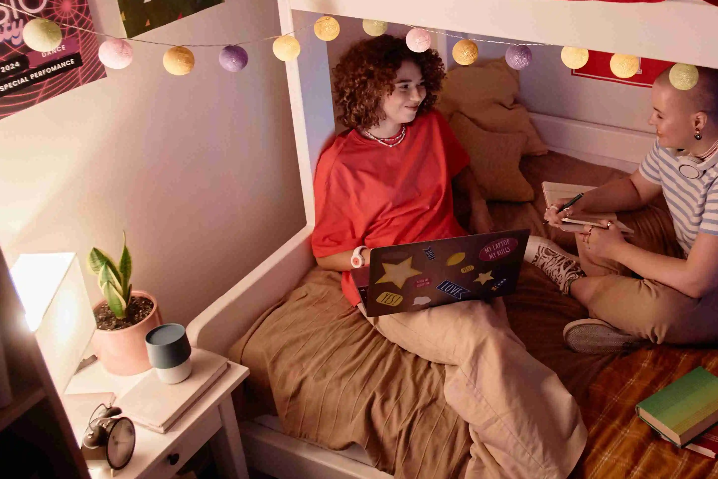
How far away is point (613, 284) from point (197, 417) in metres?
1.03

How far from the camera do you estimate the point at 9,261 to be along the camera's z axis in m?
1.78

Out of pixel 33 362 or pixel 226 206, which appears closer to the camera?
pixel 33 362

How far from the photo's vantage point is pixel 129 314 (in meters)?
1.89

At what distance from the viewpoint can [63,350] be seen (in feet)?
5.84

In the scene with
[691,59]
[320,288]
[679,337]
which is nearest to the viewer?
[691,59]

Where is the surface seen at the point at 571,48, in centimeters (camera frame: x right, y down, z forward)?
(43, -39, 145)

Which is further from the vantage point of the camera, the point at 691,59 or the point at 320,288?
the point at 320,288

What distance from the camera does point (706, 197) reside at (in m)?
1.73

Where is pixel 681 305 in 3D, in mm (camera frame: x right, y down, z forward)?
(801, 172, 1776)

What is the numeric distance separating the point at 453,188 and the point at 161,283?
837 mm

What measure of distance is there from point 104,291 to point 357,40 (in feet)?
3.70

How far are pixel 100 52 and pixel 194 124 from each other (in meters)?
0.50

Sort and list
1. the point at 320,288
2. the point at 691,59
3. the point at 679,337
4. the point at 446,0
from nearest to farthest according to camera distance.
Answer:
the point at 691,59
the point at 446,0
the point at 679,337
the point at 320,288

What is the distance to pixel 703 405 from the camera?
5.22 ft

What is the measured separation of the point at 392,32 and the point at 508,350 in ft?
5.10

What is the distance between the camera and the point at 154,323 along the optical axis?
192 cm

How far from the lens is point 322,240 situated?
7.12ft

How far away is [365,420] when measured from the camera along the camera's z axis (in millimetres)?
1808

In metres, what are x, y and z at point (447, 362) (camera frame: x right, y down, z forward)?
(0.21, 0.28, 1.79)

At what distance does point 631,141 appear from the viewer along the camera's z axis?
2640mm

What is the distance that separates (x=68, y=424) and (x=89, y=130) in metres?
0.69
